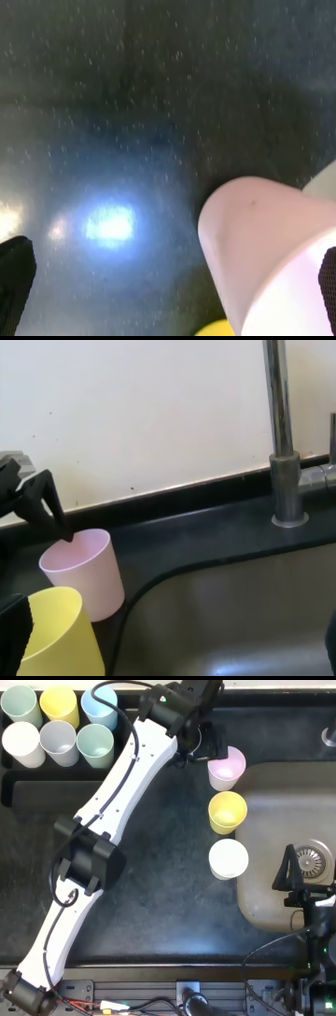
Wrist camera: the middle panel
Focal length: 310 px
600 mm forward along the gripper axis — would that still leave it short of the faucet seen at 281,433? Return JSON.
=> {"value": false}
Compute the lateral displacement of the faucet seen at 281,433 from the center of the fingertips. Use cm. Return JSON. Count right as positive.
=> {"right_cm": 12.5}
